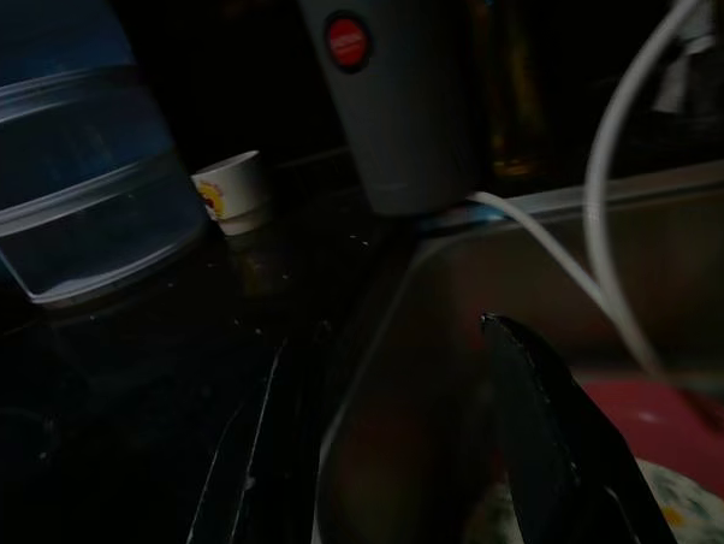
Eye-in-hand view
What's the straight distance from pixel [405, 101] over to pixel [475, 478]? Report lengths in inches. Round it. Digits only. 13
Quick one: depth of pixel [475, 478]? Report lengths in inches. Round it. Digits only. 16
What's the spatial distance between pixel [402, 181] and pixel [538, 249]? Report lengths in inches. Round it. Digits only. 5
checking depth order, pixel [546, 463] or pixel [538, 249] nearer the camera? pixel [546, 463]
